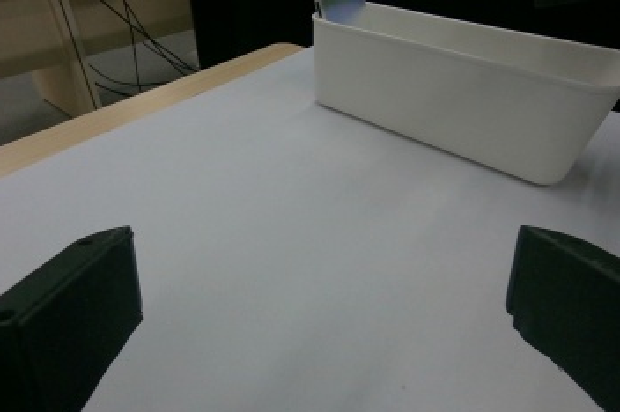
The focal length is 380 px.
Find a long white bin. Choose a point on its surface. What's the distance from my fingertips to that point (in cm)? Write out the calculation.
Where the fingertips would meet: pixel (324, 236), depth ~ 11.4 cm
Long white bin: pixel (464, 97), depth ~ 32.8 cm
Ahead = object depth - fingertip depth = 32.8 - 11.4 = 21.4 cm
Right of the fingertips ~ 13.9 cm
Down from the fingertips ~ -10.6 cm
Distance = sqrt(ahead**2 + right**2 + down**2) = sqrt(21.4**2 + 13.9**2 + (-10.6)**2) = 27.6 cm
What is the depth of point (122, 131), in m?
0.398
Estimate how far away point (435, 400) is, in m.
0.197
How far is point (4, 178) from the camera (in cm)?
32.7
